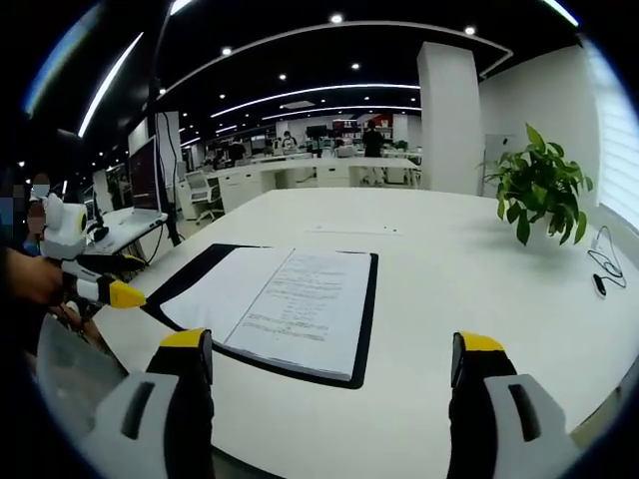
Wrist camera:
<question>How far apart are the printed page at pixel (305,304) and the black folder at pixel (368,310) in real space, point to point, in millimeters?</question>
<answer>Approximately 103 mm.</answer>
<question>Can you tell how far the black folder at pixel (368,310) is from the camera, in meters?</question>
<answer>0.32 m from the camera.</answer>
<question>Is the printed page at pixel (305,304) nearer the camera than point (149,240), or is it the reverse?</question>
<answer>It looks like the printed page at pixel (305,304) is nearer.</answer>
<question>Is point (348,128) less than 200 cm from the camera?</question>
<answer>no</answer>
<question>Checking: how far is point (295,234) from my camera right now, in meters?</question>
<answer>Around 0.61 m.</answer>
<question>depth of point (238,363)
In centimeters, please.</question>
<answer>I'd estimate 24 cm.</answer>
